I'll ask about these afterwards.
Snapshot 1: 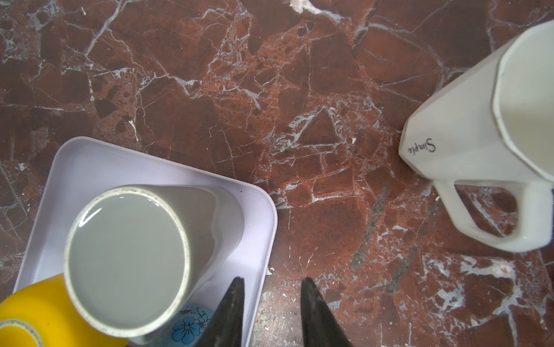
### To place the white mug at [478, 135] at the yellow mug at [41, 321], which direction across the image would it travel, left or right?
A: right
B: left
B

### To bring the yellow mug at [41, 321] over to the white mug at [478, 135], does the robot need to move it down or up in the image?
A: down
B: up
B

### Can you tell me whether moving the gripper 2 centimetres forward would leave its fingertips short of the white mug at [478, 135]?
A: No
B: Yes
B

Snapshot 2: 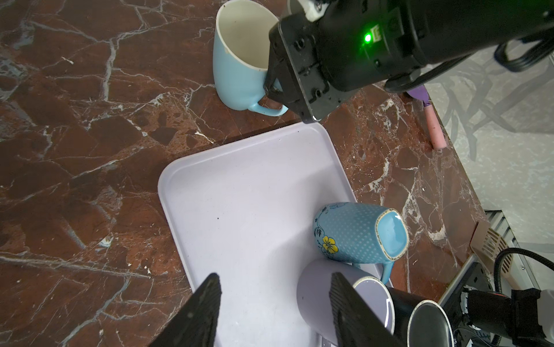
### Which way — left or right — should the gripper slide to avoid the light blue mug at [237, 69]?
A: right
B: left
A

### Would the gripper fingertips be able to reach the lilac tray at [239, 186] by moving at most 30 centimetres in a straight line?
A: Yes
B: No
A

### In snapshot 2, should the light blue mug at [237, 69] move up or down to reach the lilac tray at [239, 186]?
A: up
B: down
B

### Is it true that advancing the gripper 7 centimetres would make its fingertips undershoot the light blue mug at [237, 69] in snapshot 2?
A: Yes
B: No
A

